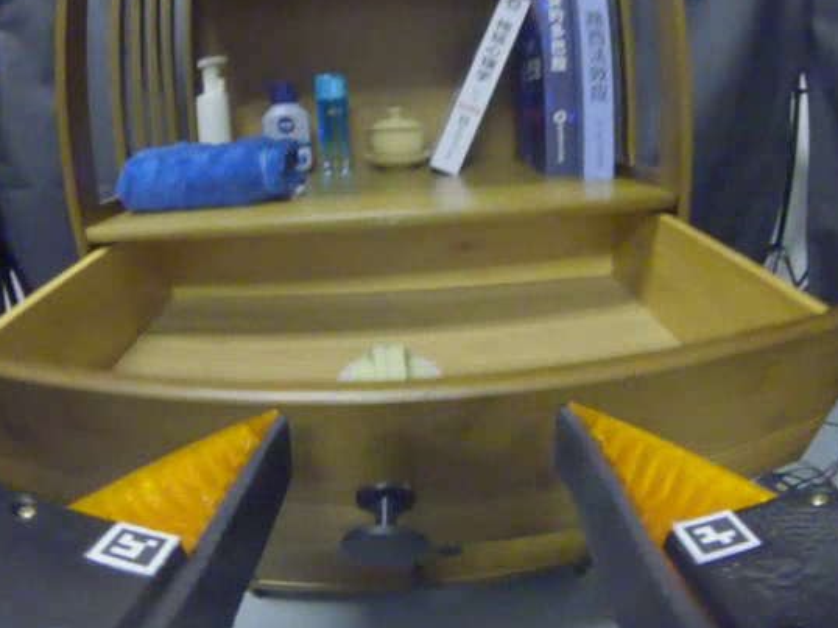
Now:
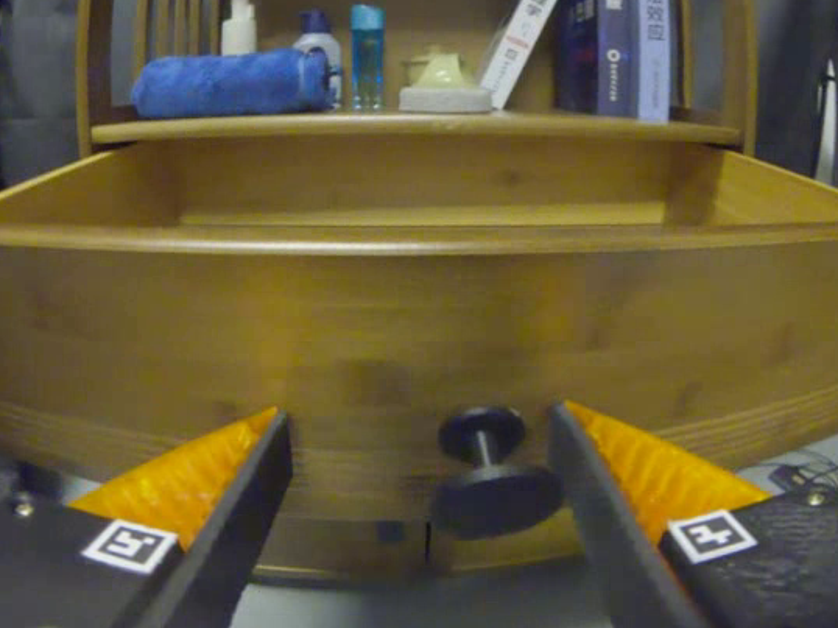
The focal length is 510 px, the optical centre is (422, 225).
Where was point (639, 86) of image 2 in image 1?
[584, 147]
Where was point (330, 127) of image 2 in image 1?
[294, 226]
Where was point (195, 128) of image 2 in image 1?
[175, 227]
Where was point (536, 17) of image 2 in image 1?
[486, 82]
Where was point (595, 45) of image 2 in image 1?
[543, 107]
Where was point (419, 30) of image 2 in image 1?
[381, 90]
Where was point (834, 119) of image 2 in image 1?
[808, 128]
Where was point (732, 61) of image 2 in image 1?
[670, 123]
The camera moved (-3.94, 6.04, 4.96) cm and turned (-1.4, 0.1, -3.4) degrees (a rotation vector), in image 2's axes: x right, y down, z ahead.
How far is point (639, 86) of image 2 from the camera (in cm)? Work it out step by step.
In image 1: (584, 147)
Lens distortion: too large to triangulate
Estimated depth ≈ 45.6 cm
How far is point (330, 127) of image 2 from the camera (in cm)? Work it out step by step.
In image 1: (294, 226)
Lens distortion: too large to triangulate
Estimated depth ≈ 34.1 cm
